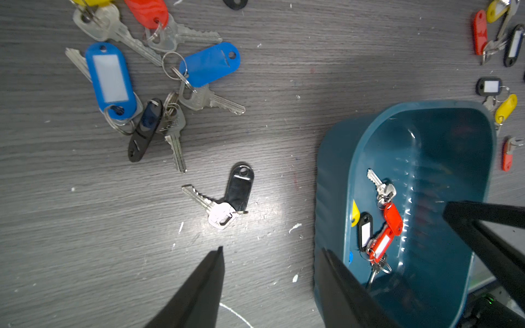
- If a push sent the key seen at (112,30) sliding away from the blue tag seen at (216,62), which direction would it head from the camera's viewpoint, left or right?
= left
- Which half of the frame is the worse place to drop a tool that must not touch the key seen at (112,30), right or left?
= left
